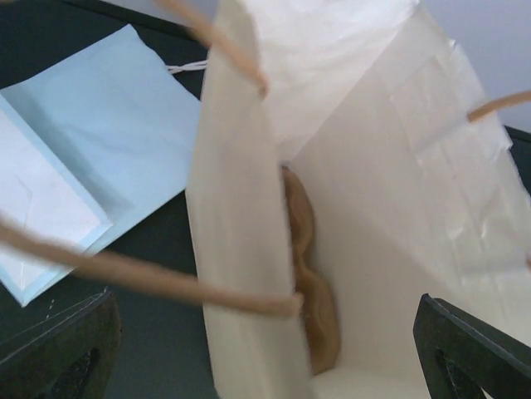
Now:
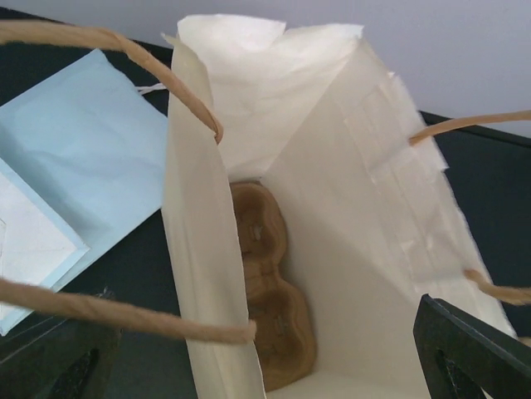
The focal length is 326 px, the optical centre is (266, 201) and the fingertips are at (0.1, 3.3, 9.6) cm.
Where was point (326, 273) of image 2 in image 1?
[356, 263]
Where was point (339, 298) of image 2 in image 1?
[369, 290]
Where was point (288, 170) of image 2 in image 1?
[321, 153]
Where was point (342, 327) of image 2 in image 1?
[370, 321]
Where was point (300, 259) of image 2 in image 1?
[327, 249]
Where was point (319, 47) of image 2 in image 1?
[373, 12]
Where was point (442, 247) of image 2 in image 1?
[500, 235]
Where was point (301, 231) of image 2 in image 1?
[330, 219]
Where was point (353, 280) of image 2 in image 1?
[386, 271]
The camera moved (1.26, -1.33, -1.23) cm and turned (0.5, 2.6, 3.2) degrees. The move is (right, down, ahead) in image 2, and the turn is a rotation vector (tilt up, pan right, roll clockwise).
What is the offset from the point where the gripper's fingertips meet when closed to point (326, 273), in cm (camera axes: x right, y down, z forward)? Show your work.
In image 1: (356, 263)
Lens distortion: small
Corrected for the turn = (356, 263) rotated by (-0.5, -2.6, -3.2) degrees = (344, 261)
Parallax in x = 344 − 326 = 18 px
Pixels from centre = 344 − 266 = 78 px
Depth = (focal length × move right − pixels from centre × move ahead) / parallax = (326 × 1.26 − 78 × (-1.23)) / 18 = (410.76 − (-95.94)) / 18 = 506.7 / 18 = 28.1 cm
Right of the camera = (x − centre x) × depth / focal length = (326 − 266) × 28.1 / 326 = 5.2 cm
Down from the camera = (y − centre y) × depth / focal length = (273 − 201) × 28.1 / 326 = 6.2 cm
From the fingertips = (right, down, depth) − fingertips = (5.2, 6.2, 28.1) − (0.1, 3.3, 9.6) = (5.1, 2.9, 18.5) cm
Would the fingertips close on that exact spot? no
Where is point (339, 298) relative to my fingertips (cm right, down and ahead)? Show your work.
In image 1: (369, 290)
Lens distortion: small
Corrected for the turn = (369, 290) rotated by (-0.5, -2.6, -3.2) degrees = (358, 286)
Parallax in x = 358 − 339 = 19 px
Pixels from centre = 358 − 266 = 92 px
Depth = (focal length × move right − pixels from centre × move ahead) / parallax = (326 × 1.26 − 92 × (-1.23)) / 19 = (410.76 − (-113.16)) / 19 = 523.92 / 19 = 27.6 cm
Right of the camera = (x − centre x) × depth / focal length = (339 − 266) × 27.6 / 326 = 6.2 cm
Down from the camera = (y − centre y) × depth / focal length = (298 − 201) × 27.6 / 326 = 8.2 cm
From the fingertips = (right, down, depth) − fingertips = (6.2, 8.2, 27.6) − (0.1, 3.3, 9.6) = (6.1, 4.9, 18.0) cm
Would the fingertips close on that exact spot? no
